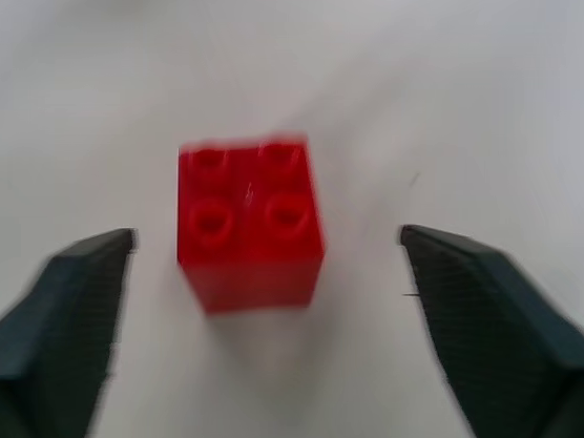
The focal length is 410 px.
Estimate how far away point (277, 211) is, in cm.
10.0
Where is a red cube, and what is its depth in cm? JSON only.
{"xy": [251, 224], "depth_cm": 9.9}
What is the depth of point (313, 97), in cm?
16.4
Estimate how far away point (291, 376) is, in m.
0.112
